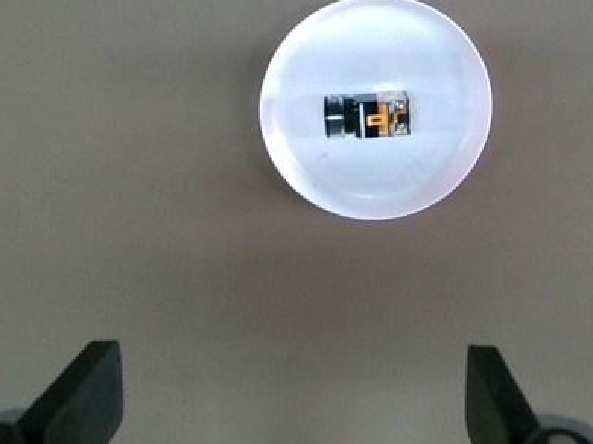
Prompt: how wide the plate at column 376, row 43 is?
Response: Approximately 18.5 cm.

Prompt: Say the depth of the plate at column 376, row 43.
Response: Approximately 46.9 cm.

